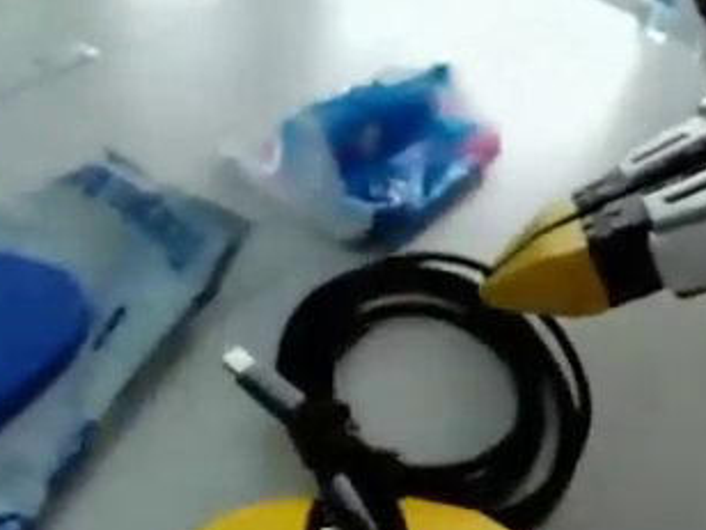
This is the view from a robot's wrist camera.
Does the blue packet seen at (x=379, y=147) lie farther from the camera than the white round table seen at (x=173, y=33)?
no

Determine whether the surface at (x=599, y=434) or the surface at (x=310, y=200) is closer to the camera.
the surface at (x=599, y=434)

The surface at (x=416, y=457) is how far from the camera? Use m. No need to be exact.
0.14 m

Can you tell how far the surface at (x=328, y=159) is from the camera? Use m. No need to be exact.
0.19 m

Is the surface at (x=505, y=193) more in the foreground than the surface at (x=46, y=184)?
no

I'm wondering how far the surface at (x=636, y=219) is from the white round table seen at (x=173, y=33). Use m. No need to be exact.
0.39 m

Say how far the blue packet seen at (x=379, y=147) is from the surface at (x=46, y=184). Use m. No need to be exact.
0.16 m

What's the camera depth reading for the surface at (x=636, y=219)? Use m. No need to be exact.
0.13 m

